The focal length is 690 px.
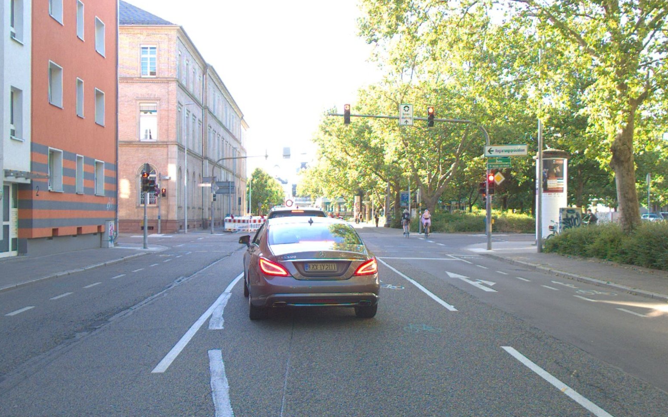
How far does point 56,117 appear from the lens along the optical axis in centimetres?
2311

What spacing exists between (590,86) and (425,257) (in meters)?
7.83

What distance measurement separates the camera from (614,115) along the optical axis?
70.3 feet

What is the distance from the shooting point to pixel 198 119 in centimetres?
5714

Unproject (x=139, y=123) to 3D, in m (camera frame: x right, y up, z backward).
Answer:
(-13.36, 5.55, -47.45)

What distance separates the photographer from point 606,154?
23710 mm

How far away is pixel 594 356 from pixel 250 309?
17.3 feet

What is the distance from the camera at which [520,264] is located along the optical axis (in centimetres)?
2216

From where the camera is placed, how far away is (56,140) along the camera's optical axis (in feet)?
75.9

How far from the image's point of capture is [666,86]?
70.9 feet

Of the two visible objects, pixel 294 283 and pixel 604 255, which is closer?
pixel 294 283

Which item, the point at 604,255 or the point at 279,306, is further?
the point at 604,255

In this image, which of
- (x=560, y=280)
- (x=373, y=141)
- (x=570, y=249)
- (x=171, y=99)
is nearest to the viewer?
(x=560, y=280)

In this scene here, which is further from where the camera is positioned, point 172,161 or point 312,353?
point 172,161

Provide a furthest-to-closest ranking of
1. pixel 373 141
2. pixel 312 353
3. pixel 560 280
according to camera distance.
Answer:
1. pixel 373 141
2. pixel 560 280
3. pixel 312 353

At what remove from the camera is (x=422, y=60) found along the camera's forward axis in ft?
76.5

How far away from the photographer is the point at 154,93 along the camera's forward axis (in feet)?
156

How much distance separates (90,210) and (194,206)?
1148 inches

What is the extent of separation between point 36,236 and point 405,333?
16180mm

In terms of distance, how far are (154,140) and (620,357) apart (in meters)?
43.3

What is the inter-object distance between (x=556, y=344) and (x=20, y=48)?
59.0 feet

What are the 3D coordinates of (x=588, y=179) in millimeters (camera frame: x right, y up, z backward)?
(20790, 2302, -57102)

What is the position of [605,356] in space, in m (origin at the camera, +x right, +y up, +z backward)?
(2.98, -1.56, -7.69)
